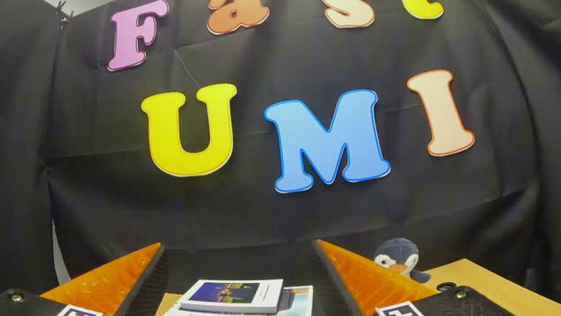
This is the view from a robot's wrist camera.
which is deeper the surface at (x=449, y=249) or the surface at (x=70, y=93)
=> The surface at (x=70, y=93)
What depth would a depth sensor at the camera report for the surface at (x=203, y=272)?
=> 848 millimetres
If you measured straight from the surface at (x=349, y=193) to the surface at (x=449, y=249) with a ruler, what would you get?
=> 401 millimetres
